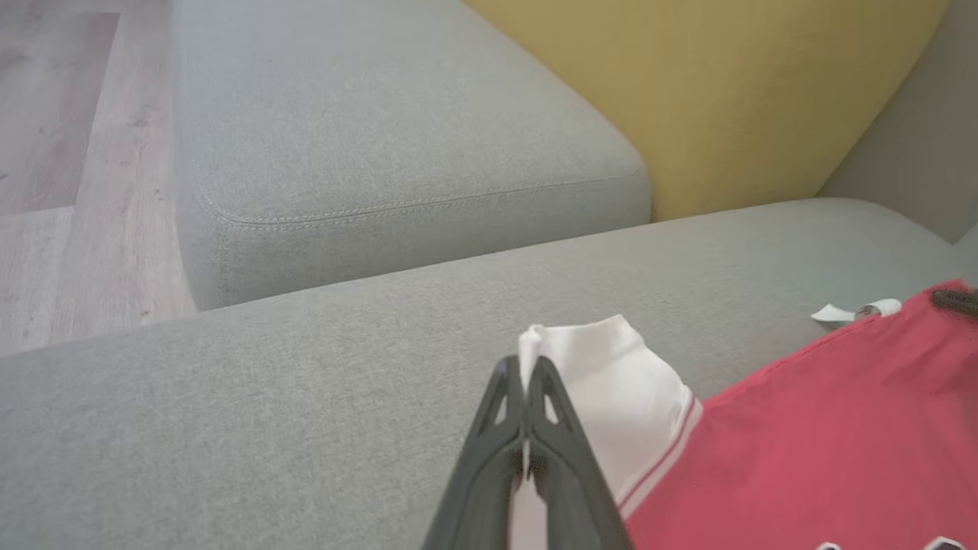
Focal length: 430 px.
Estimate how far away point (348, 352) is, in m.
0.255
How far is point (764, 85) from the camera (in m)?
0.489
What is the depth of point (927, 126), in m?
0.578
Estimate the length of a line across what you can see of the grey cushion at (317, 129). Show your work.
Real size ≈ 53.1 cm
Edges: (174, 158), (560, 82)
Size in the image = sqrt((560 - 174)^2 + (158 - 82)^2) = 393 px
